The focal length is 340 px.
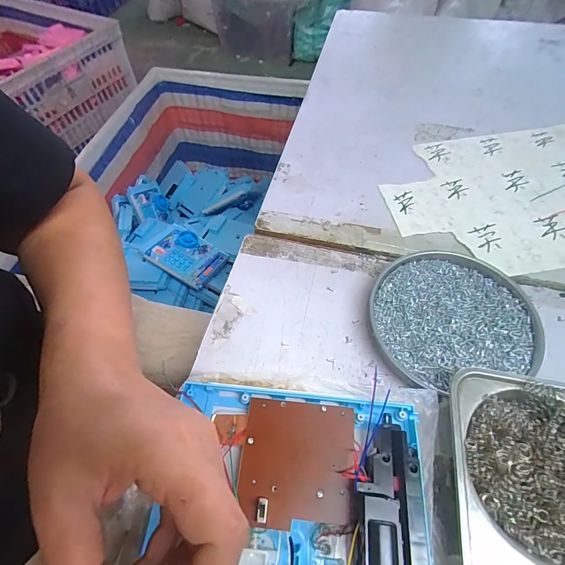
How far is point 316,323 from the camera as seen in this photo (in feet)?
1.024

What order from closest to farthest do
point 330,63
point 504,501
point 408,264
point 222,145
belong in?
point 504,501 → point 408,264 → point 330,63 → point 222,145

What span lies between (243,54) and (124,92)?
0.787m

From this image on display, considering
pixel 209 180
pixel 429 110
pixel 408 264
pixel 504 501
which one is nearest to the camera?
pixel 504 501

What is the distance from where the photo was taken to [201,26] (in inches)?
80.65

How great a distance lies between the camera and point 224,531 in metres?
0.126

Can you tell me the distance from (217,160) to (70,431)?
4.187 ft

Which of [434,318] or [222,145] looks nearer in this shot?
[434,318]

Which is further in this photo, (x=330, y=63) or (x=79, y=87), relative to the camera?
(x=79, y=87)

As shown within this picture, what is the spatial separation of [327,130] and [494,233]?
0.810 feet

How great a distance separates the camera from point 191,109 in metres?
1.130

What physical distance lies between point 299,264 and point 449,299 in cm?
14.7

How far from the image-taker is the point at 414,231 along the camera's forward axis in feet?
1.167

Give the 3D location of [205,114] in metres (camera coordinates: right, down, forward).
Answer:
(-0.261, -0.572, 1.140)

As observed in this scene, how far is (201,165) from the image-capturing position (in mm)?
1341

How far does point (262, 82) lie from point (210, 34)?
138.1 cm

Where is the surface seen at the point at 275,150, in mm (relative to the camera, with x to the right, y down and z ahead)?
(-25, -470, 1197)

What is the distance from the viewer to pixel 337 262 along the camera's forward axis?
350 millimetres

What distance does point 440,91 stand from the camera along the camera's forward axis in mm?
529

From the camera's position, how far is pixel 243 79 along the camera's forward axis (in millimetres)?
1020

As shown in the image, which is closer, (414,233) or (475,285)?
(475,285)

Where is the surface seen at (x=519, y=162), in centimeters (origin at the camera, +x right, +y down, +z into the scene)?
(29.0, -14.7, 41.1)

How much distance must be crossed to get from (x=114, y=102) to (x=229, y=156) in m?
0.591
